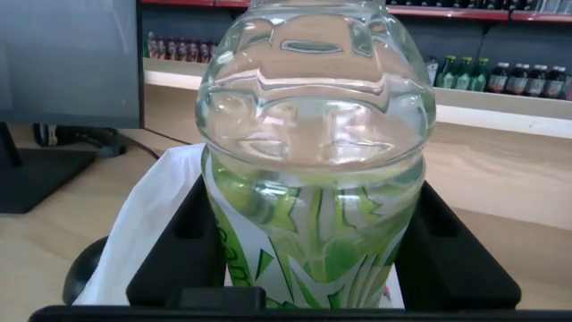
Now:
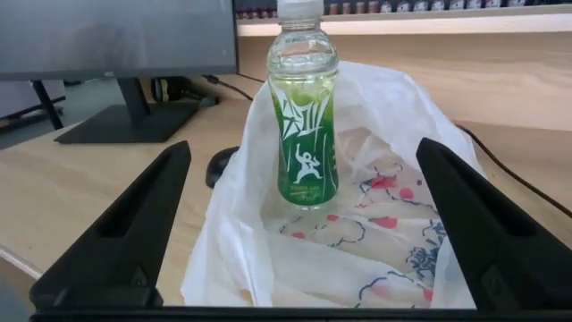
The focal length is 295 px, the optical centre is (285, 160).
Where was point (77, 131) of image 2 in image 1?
out of view
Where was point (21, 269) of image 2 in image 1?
out of view
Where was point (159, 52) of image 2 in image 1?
[32, 92]
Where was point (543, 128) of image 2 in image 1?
[472, 210]
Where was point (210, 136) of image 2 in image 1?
[98, 204]
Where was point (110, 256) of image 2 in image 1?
on the gripper
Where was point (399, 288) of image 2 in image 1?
out of view
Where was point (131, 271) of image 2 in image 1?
on the gripper
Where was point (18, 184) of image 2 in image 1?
out of view
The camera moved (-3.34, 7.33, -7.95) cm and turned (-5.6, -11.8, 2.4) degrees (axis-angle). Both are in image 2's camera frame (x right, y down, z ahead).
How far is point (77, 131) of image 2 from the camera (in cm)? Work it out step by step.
Match in image 1: out of view, so can't triangulate
Depth by eye ~ 60.2 cm
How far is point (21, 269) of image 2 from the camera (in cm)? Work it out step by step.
Match in image 1: out of view, so can't triangulate
Depth by eye ~ 30.8 cm
